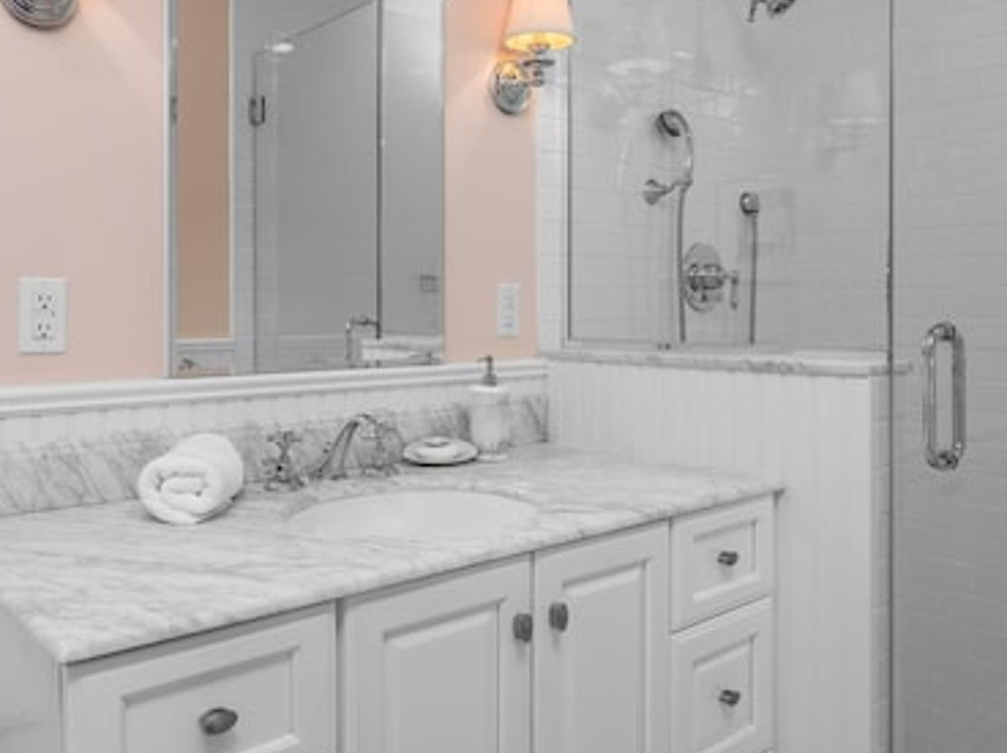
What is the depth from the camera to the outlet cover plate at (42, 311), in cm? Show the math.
Opposite edges: (42, 276), (41, 354)
Real span across the line of sight: about 12.8 cm
Apparent span = sqrt((42 - 41)^2 + (354 - 276)^2) = 78 px
Focal length: about 900 px
Distance = focal length * real span / apparent span = 900 * 12.8 / 78 = 147.7 cm
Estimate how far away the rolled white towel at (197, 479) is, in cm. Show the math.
Opposite edges: (136, 481), (245, 481)
Real span across the line of sight: about 16.9 cm
Apparent span = 245 - 136 = 109 px
Distance = focal length * real span / apparent span = 900 * 16.9 / 109 = 139.5 cm
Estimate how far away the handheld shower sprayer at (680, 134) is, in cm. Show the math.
Opposite edges: (666, 108), (686, 189)
Real span across the line of sight: about 20.8 cm
Apparent span = sqrt((686 - 666)^2 + (189 - 108)^2) = 83 px
Distance = focal length * real span / apparent span = 900 * 20.8 / 83 = 225.5 cm
